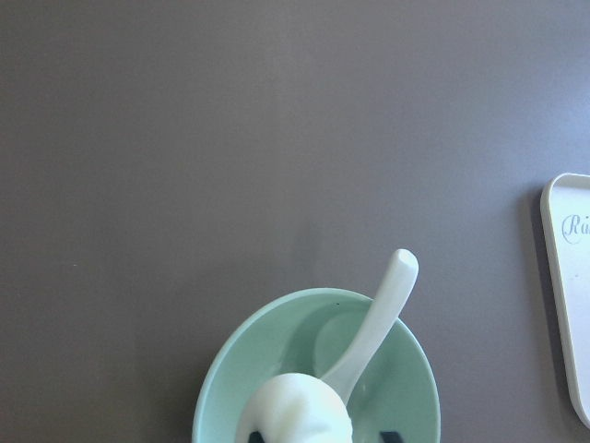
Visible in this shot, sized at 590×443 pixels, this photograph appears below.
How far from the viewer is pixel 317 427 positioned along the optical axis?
0.151m

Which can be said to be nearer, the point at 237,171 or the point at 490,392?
the point at 237,171

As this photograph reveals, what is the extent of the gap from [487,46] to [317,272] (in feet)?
0.939

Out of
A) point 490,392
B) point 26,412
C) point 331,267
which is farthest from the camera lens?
point 490,392

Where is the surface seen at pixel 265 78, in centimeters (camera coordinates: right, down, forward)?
(-2.1, -10.4, 30.8)

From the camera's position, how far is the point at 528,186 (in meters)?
0.383

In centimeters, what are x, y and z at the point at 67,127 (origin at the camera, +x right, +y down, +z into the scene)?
(-13.3, -5.6, 25.1)

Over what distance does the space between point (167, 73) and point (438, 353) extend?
26.9 centimetres

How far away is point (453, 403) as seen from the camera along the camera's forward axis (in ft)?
0.995

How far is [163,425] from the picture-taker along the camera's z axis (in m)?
0.234

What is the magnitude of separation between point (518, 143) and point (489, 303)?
15.5 cm

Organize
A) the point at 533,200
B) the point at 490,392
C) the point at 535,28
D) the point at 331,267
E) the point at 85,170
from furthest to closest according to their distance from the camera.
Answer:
1. the point at 535,28
2. the point at 533,200
3. the point at 490,392
4. the point at 331,267
5. the point at 85,170

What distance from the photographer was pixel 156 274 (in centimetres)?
25.1

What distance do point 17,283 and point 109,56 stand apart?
147 millimetres

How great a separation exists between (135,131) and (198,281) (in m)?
0.101

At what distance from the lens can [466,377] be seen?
313mm

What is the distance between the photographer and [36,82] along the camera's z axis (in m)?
0.250

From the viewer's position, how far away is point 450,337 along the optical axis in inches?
12.41

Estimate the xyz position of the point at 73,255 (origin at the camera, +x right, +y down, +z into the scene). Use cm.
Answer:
(-12.3, 1.7, 23.7)

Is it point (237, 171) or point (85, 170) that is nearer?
point (85, 170)

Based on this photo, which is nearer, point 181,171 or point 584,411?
point 181,171

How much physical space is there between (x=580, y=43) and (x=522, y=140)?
173 mm

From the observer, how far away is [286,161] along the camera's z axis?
11.78 inches
